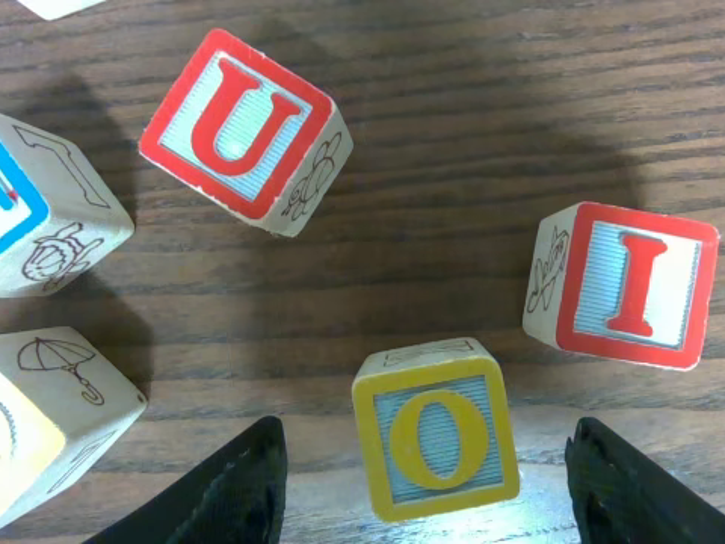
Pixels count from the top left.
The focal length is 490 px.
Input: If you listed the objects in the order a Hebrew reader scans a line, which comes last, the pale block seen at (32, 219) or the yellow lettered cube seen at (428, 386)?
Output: the pale block
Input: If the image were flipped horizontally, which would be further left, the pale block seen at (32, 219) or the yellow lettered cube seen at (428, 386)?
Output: the yellow lettered cube
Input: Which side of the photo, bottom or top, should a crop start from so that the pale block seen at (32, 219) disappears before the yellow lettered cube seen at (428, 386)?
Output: top
